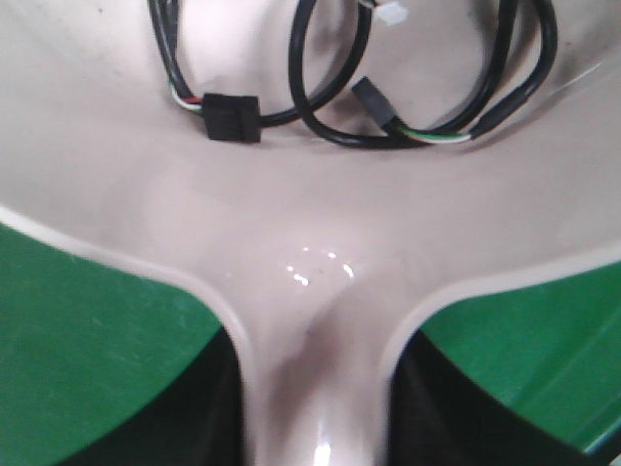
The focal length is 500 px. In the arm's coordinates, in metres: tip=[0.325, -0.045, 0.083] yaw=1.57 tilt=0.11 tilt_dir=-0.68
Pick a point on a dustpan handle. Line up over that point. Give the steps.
Dustpan handle: pixel (312, 401)
Going straight down, the gripper lands at: (316, 340)
Offset right in the picture: about 0.000 m
Offset up in the picture: about 0.006 m (as if seen from straight overhead; perspective puts the point's pixel below the landing spot)
Picture right, in the arm's axes = (cos(yaw), sin(yaw)) = (cos(1.57), sin(1.57)) = (0.001, 1.000)
Picture up, in the arm's axes = (-sin(yaw), cos(yaw)) = (-1.000, 0.001)
Move = offset right * picture right + offset up * picture up = 0.000 * (0.001, 1.000) + 0.006 * (-1.000, 0.001) = (-0.006, 0.000) m
Target = tip + move = (0.325, -0.045) + (-0.006, 0.000) = (0.319, -0.045) m
Distance to move = sqrt((-0.006)^2 + 0.000^2) = 0.006 m
Lined up before moving (within 0.02 m)? 0.006 < 0.02, so yes
